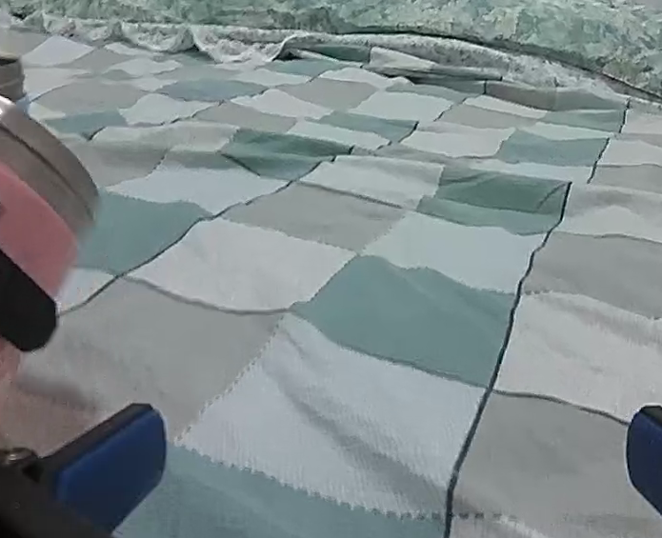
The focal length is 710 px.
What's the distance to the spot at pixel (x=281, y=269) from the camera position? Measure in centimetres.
It's about 39.3 cm away.
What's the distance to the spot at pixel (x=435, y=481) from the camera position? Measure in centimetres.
It's about 21.9 cm away.
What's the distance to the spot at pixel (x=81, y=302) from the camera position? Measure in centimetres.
It's about 34.2 cm away.
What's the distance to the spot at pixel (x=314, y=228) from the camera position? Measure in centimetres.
It's about 45.8 cm away.
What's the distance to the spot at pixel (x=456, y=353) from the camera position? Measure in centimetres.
It's about 31.8 cm away.
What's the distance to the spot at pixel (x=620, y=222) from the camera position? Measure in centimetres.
It's about 46.8 cm away.
